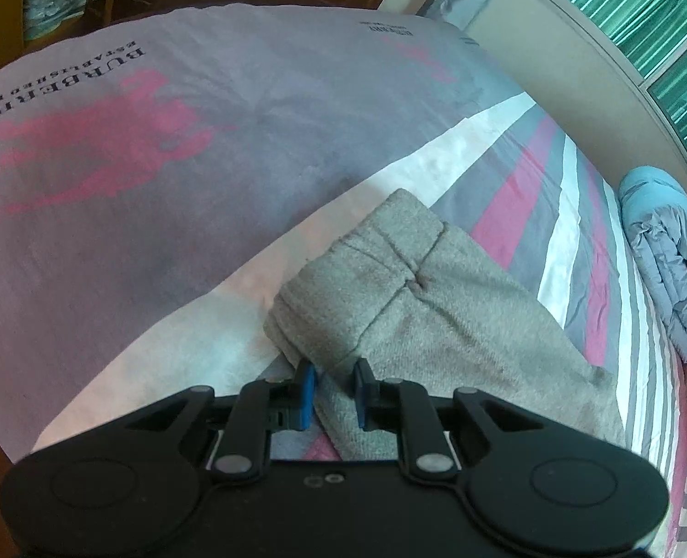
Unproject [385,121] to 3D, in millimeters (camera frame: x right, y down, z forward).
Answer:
(44, -161, 319)

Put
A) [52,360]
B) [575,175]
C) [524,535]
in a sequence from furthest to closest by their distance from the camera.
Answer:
[575,175] > [52,360] > [524,535]

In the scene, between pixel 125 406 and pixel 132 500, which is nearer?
pixel 132 500

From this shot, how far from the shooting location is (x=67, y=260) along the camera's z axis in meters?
0.13

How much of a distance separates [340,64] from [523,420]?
1.319ft

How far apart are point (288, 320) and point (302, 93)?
0.740ft

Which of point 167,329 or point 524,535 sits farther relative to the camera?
point 167,329

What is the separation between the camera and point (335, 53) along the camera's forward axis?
356mm

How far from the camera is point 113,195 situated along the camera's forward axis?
158 mm

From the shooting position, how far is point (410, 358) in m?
0.17

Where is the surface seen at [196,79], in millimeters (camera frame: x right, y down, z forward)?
(-121, -169, 229)

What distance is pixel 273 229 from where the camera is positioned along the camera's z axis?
19.6cm

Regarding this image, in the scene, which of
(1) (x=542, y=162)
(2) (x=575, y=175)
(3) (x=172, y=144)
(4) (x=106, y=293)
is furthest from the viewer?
(2) (x=575, y=175)

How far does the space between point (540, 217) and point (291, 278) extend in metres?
0.39

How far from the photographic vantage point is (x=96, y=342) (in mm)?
124

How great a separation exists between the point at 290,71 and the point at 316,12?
0.823ft

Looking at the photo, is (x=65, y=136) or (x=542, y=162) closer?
(x=65, y=136)

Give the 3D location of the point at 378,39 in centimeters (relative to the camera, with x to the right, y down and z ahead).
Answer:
(6.1, -39.4, 45.2)

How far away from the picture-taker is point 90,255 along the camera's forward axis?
139 millimetres

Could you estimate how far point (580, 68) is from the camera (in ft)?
3.10

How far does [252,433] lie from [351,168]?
0.22 metres

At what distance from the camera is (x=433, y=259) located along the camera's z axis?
0.690 feet

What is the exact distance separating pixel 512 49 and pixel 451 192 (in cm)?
130.7
